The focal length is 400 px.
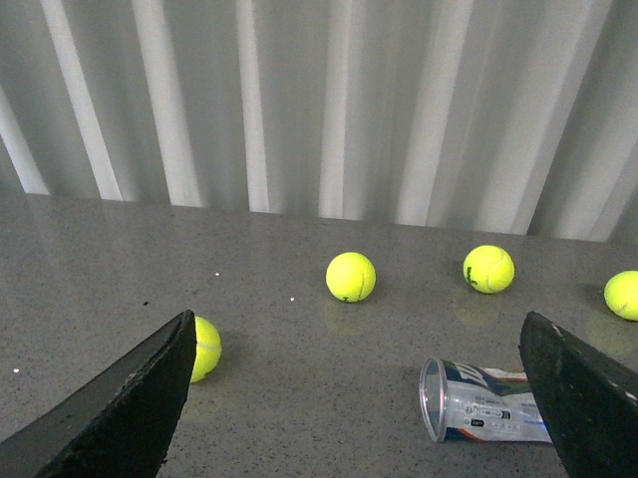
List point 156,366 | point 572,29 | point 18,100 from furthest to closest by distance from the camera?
1. point 18,100
2. point 572,29
3. point 156,366

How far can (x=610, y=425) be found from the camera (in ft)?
0.24

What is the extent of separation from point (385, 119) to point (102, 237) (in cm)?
51.2

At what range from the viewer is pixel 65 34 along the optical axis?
612 mm

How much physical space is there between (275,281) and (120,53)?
1.530ft

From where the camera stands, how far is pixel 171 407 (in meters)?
0.09

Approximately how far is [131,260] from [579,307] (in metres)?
0.67

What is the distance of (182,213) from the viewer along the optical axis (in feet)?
2.47

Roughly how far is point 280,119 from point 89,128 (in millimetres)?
347

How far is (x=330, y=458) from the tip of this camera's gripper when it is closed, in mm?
305

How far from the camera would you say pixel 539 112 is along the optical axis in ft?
2.03

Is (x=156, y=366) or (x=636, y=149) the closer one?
(x=156, y=366)

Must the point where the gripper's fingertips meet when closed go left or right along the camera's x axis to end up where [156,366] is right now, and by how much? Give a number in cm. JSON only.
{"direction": "left", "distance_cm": 4.1}

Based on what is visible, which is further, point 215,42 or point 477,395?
point 215,42

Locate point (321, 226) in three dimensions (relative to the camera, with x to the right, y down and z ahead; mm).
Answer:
(5, -34, 734)

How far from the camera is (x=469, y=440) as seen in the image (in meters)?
0.34

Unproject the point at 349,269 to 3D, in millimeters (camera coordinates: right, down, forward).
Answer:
(40, 32, 518)

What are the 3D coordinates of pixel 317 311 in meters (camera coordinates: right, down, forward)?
(-0.001, 0.088, 0.528)

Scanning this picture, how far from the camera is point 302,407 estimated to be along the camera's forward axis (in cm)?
39.9

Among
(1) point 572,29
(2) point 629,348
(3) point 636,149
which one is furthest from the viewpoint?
(3) point 636,149

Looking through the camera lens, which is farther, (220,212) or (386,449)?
(220,212)

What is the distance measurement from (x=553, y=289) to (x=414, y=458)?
38.5 centimetres

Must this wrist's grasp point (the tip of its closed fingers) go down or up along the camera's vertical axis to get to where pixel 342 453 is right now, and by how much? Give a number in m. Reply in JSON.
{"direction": "down", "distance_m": 0.168}

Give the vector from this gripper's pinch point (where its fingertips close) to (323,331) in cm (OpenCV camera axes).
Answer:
(-0.3, 8.6, 39.5)

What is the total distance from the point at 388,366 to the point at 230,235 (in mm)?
366

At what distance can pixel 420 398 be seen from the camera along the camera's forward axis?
0.41 metres

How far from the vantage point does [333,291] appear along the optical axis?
0.53 metres
